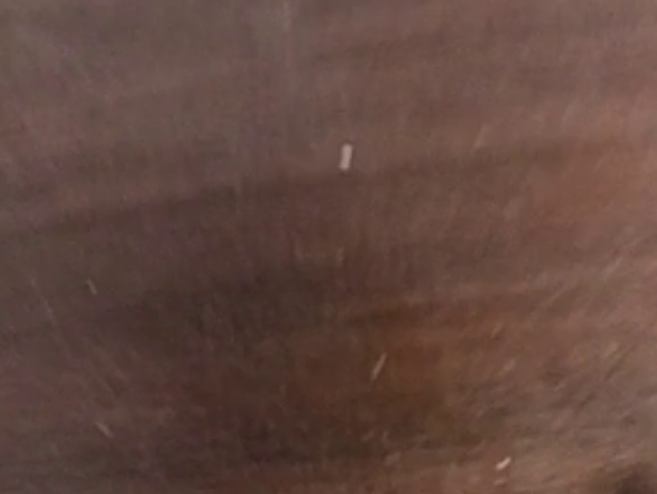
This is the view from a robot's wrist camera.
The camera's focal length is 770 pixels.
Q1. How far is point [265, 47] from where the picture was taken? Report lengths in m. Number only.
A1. 0.223

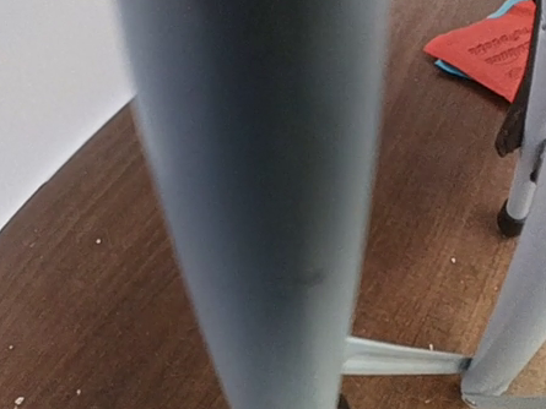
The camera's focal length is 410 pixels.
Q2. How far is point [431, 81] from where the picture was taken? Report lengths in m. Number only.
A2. 0.331

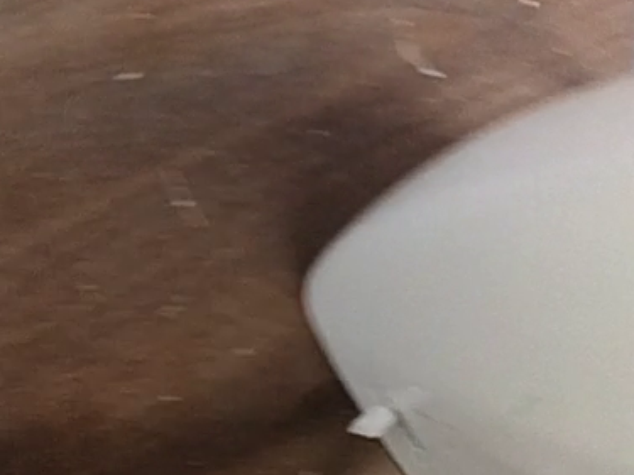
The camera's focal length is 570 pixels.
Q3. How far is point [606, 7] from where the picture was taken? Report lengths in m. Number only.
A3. 0.227

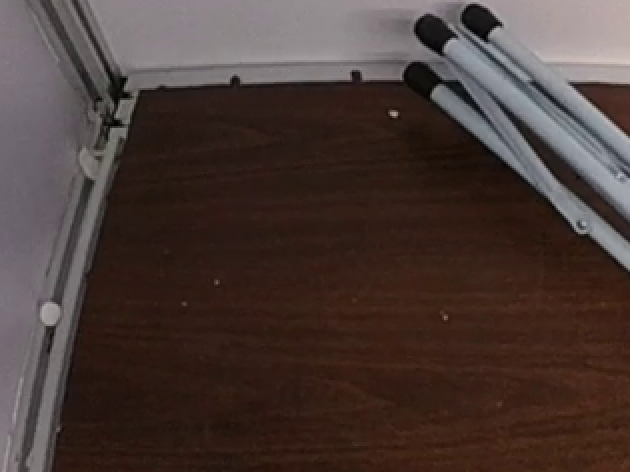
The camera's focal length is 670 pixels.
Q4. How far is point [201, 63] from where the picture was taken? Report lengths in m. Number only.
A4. 0.532

